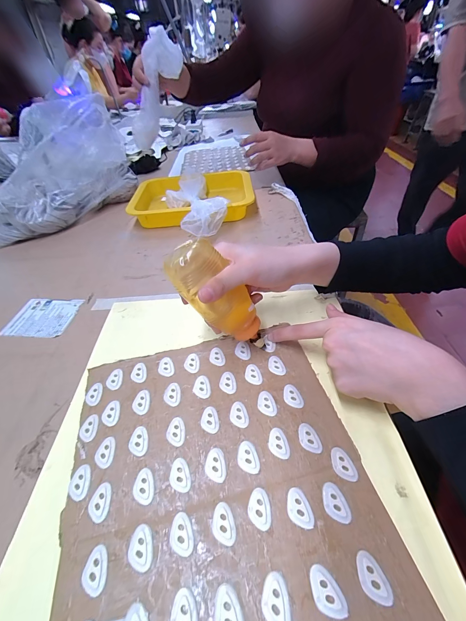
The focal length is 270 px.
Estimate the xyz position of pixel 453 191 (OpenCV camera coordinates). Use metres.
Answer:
(1.150, -0.618, 1.433)

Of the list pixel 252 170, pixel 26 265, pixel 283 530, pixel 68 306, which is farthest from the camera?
pixel 252 170

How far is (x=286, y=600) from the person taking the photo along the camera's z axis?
0.563ft

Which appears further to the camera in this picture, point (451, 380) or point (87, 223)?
point (87, 223)

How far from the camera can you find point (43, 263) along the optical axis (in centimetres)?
47.5

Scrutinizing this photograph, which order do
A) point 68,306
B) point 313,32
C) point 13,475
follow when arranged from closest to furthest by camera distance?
point 13,475 → point 68,306 → point 313,32

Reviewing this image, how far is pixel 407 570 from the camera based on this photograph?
0.18 m

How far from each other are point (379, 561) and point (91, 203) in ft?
2.28

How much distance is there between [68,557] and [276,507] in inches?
6.09

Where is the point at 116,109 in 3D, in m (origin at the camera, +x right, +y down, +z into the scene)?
(-0.694, -1.194, 1.623)

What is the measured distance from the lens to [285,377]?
0.29 meters

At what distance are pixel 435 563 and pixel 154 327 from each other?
328 mm

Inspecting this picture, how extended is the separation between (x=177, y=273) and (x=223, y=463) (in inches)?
6.68

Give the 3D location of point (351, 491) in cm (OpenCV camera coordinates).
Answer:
(9.2, 14.1, 21.3)

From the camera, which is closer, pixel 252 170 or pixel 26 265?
pixel 26 265

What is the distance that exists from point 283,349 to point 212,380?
3.48 inches

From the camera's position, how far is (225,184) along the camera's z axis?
64.4 cm

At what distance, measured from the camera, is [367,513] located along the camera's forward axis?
0.664 feet

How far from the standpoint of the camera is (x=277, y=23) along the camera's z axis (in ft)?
2.43

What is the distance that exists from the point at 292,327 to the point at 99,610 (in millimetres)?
260

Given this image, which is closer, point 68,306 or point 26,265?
point 68,306

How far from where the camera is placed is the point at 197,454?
0.24 metres

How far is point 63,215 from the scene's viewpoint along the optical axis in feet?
1.78
